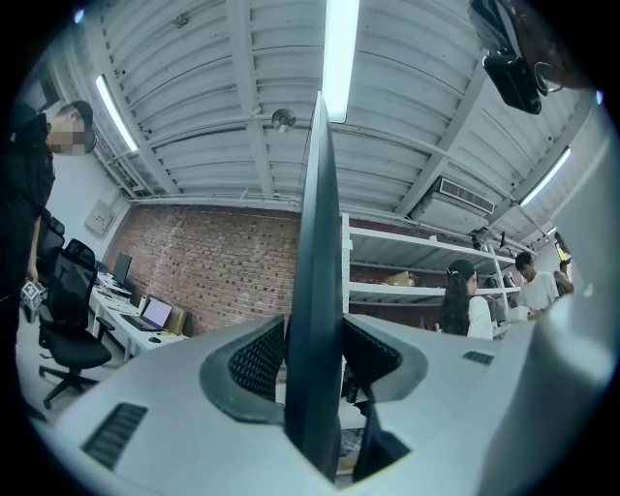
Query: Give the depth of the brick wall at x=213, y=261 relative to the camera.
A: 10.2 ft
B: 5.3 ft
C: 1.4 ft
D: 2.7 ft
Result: B
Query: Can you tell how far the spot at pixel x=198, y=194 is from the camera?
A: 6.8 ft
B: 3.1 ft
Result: A
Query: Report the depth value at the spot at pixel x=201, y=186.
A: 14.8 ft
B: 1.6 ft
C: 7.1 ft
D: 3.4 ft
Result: C
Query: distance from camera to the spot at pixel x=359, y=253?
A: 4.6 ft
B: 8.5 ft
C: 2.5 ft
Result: A
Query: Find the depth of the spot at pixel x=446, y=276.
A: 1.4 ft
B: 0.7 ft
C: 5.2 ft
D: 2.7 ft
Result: C
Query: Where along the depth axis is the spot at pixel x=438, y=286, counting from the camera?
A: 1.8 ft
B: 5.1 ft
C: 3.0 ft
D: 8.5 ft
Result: B
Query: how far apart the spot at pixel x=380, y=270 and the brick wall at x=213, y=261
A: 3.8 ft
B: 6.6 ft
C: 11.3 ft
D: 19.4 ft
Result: B
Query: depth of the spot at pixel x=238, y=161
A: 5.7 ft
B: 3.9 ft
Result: A
